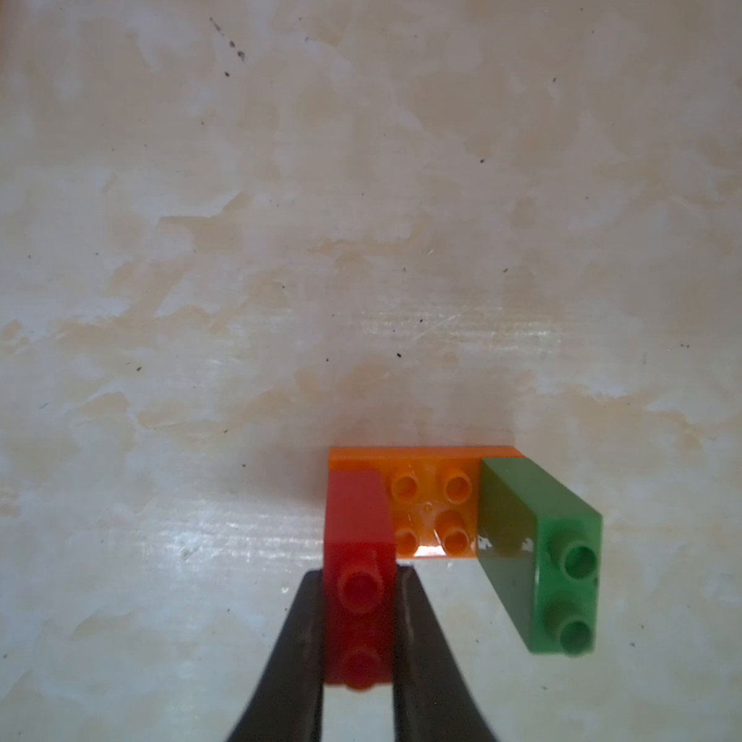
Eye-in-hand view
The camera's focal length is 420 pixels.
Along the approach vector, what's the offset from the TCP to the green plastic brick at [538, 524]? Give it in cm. 0.7 cm from the fingertips.
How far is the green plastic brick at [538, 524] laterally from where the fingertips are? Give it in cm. From here, 4.1 cm to the right.
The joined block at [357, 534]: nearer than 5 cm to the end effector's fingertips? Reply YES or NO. YES
